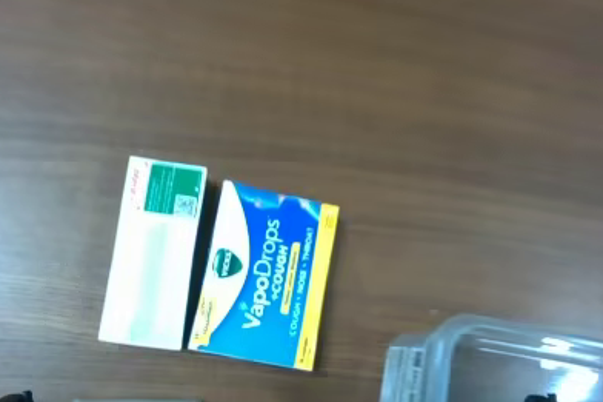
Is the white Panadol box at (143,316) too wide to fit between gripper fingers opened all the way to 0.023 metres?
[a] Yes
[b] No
[a] Yes
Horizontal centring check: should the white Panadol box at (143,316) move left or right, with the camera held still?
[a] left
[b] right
[b] right
